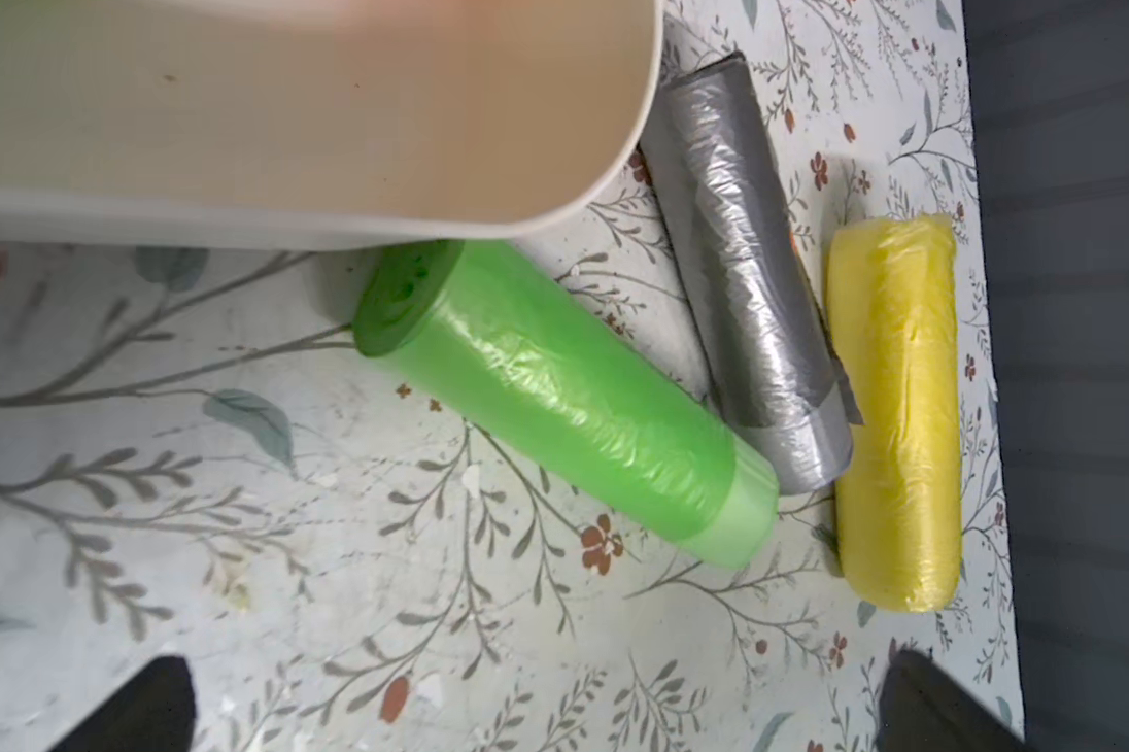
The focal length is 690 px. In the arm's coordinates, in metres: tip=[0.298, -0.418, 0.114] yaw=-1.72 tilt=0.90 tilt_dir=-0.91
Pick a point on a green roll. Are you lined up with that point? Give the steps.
Green roll: at (466, 316)
Going straight down, the gripper lands at: (281, 570)
Gap right in the image ≈ 0.023 m
Gap up in the image ≈ 0.053 m
Image right, in the arm's axes = (cos(yaw), sin(yaw)) = (cos(-1.72), sin(-1.72)) = (-0.149, -0.989)
Image up, in the arm's axes = (-sin(yaw), cos(yaw)) = (0.989, -0.149)
Move = gap right × image right + gap up × image up = 0.023 × (-0.149, -0.989) + 0.053 × (0.989, -0.149) = (0.049, -0.031) m
Target = tip + move = (0.298, -0.418) + (0.049, -0.031) = (0.347, -0.449) m
Distance to move = √(0.049² + (-0.031)²) = 0.058 m
Lined up (within 0.02 m)? 0.058 ≥ 0.02, so no
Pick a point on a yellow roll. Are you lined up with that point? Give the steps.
Yellow roll: at (892, 286)
Going straight down, the gripper lands at: (281, 570)
Gap right in the image ≈ 0.244 m
Gap up in the image ≈ 0.080 m
Image right, in the arm's axes = (cos(yaw), sin(yaw)) = (cos(-1.72), sin(-1.72)) = (-0.149, -0.989)
Image up, in the arm's axes = (-sin(yaw), cos(yaw)) = (0.989, -0.149)
Move = gap right × image right + gap up × image up = 0.244 × (-0.149, -0.989) + 0.080 × (0.989, -0.149) = (0.043, -0.253) m
Target = tip + move = (0.298, -0.418) + (0.043, -0.253) = (0.341, -0.671) m
Distance to move = √(0.043² + (-0.253)²) = 0.257 m
Lined up (within 0.02 m)? 0.257 ≥ 0.02, so no
